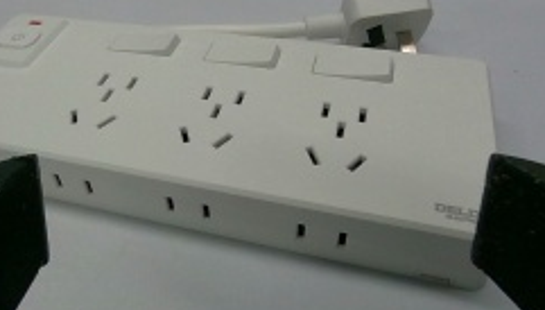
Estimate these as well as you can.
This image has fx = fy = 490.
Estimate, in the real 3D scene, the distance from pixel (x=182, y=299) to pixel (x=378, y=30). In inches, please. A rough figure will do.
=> 6 in
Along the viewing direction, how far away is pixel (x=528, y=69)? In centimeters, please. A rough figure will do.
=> 23 cm
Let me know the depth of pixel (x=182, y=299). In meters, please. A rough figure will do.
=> 0.15 m
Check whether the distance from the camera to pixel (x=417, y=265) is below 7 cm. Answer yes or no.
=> no
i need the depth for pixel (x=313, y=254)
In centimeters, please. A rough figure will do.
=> 16 cm
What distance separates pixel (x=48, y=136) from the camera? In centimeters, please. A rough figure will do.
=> 17 cm
